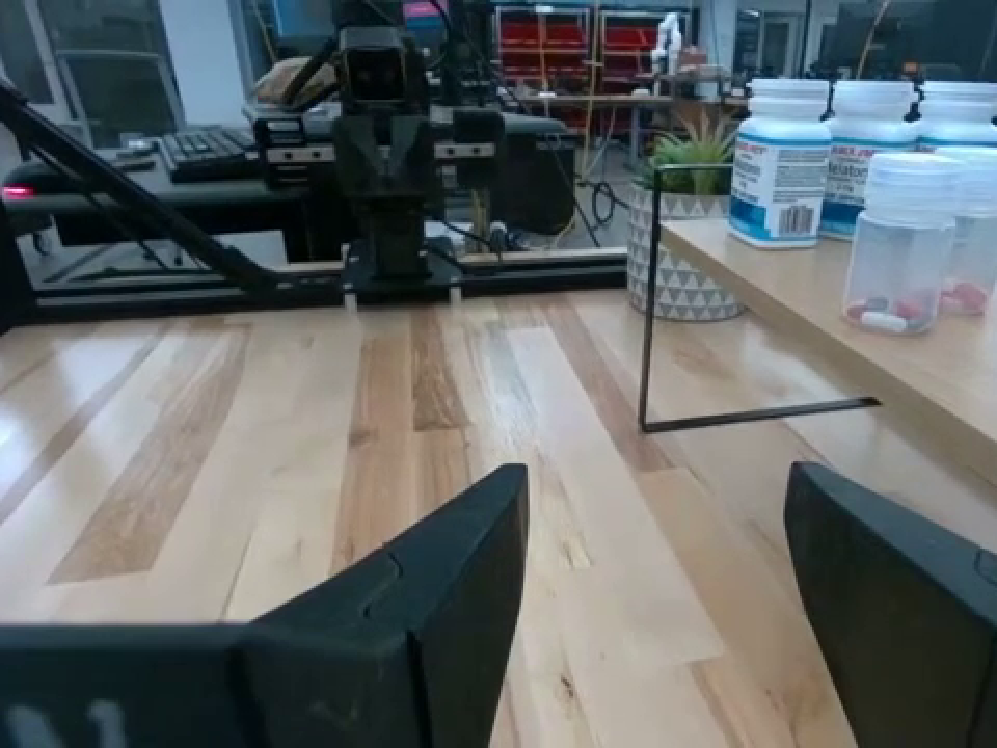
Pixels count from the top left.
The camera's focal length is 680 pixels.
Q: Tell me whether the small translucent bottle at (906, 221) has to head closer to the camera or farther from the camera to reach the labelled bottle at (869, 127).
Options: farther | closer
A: farther
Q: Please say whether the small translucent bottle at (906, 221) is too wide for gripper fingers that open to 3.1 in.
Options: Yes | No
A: No
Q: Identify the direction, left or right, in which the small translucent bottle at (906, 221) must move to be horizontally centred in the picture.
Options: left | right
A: left
